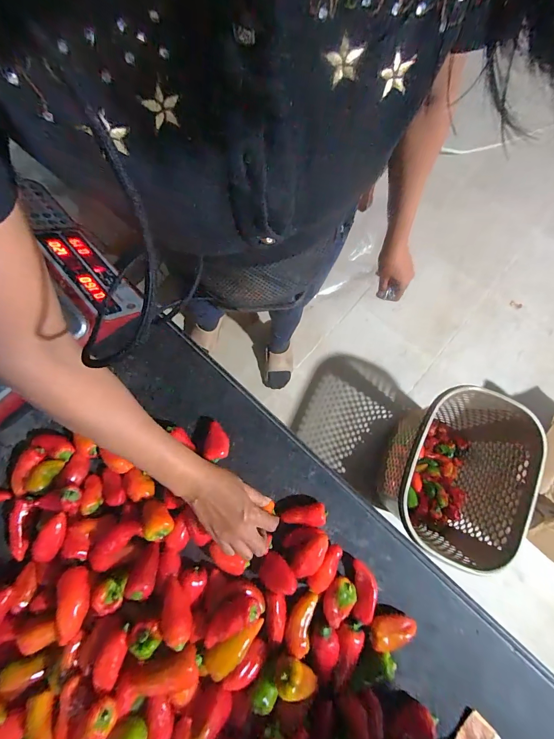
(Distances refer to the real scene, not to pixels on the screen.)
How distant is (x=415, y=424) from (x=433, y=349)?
33.4 cm

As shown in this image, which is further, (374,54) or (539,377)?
(539,377)

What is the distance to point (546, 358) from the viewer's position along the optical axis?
124.7 centimetres

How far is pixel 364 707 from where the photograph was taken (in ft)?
1.40

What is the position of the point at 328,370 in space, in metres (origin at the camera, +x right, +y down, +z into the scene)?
(0.211, 0.005, 1.295)

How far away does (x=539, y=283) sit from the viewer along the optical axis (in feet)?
4.32

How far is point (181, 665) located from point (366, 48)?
613 mm

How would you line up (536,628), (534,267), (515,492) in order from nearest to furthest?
1. (515,492)
2. (536,628)
3. (534,267)

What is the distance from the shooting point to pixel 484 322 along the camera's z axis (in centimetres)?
131.1

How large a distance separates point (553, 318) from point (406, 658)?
1.41 m

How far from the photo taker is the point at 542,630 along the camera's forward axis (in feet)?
3.46

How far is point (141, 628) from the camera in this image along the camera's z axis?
41.4 centimetres

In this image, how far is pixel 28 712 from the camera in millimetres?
403

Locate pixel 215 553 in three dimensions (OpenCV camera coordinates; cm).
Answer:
(-8.7, 26.5, 46.1)

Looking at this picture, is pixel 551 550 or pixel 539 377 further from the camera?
pixel 539 377

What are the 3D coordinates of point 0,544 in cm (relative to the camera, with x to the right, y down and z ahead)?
(-42.5, 27.0, 50.5)

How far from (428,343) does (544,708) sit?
1075 millimetres

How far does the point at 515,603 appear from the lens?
3.635 ft

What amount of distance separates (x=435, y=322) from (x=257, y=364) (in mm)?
771

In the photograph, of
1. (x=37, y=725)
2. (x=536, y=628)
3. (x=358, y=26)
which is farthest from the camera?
(x=536, y=628)

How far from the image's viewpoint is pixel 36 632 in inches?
16.74

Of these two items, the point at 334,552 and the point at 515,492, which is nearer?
the point at 334,552

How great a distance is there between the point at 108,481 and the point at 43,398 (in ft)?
0.86
